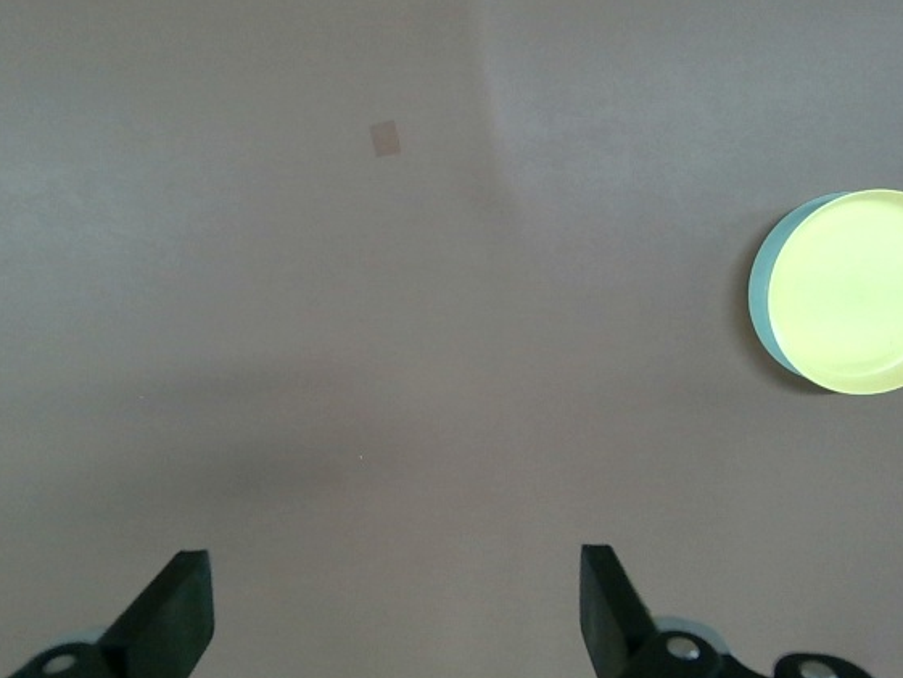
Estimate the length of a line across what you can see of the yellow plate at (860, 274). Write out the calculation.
Physical size ~ 18.6 cm
Edges: (857, 192), (857, 393)
Size in pixels = 393 - 192 = 201 px
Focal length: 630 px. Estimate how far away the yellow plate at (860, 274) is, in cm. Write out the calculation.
Depth = focal length * physical size / size in pixels = 630 * 18.6 / 201 = 58.3 cm
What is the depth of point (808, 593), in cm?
63.1
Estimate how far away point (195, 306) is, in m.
0.596
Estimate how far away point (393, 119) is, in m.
0.570
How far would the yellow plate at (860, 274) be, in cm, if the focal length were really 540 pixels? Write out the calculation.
Depth = focal length * physical size / size in pixels = 540 * 18.6 / 201 = 50.0 cm
